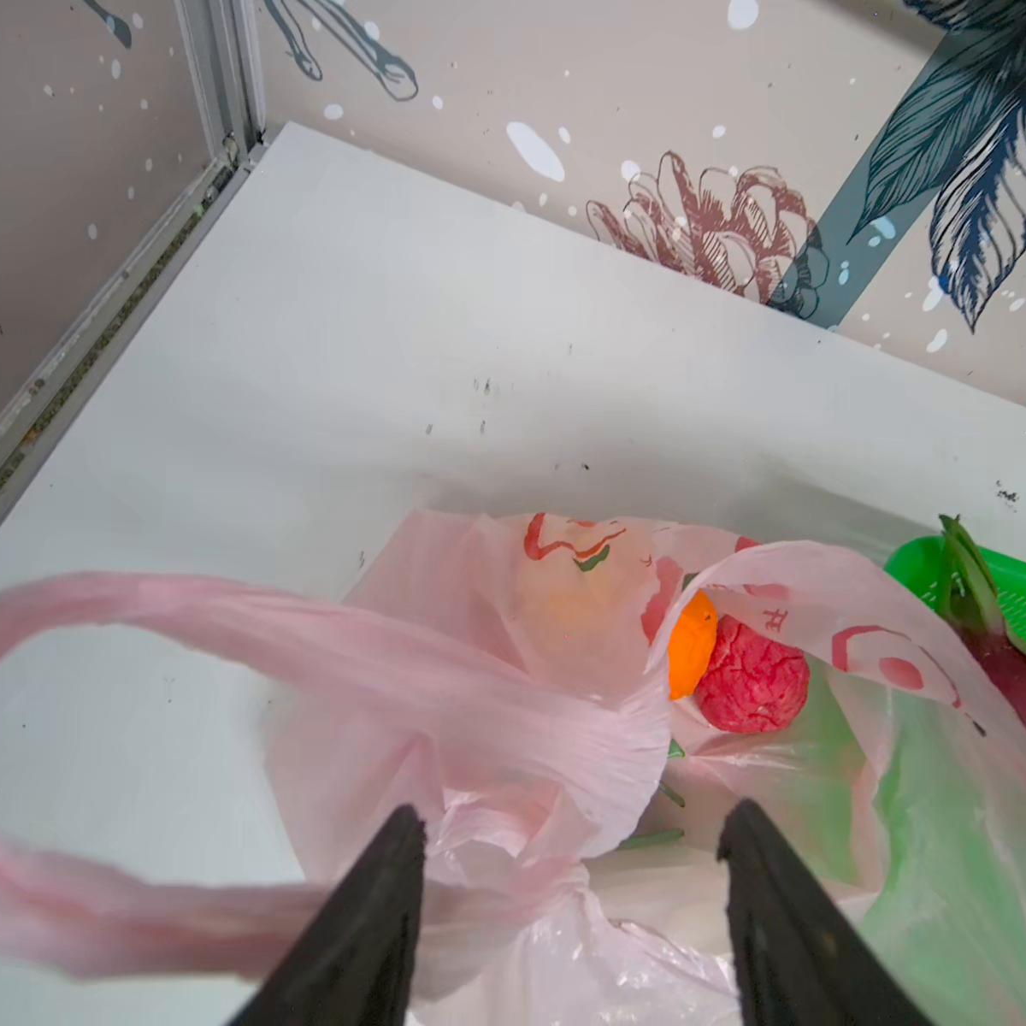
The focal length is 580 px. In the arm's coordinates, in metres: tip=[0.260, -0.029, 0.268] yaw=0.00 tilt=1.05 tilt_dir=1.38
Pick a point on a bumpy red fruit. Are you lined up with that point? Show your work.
Bumpy red fruit: at (751, 685)
Spot straight below the gripper: (420, 864)
Offset right in the picture ≈ 0.179 m
Offset up in the picture ≈ 0.086 m
Picture right, in the arm's axes = (cos(yaw), sin(yaw)) = (cos(0.00), sin(0.00)) = (1.000, 0.000)
Picture up, in the arm's axes = (-sin(yaw), cos(yaw)) = (0.000, 1.000)
Move = offset right * picture right + offset up * picture up = 0.179 * (1.000, 0.000) + 0.086 * (0.000, 1.000) = (0.179, 0.086) m
Goal = tip + move = (0.260, -0.029) + (0.179, 0.086) = (0.439, 0.057) m
Distance to move = sqrt(0.179^2 + 0.086^2) = 0.199 m
Lined up (within 0.02 m)? 0.199 >= 0.02, so no
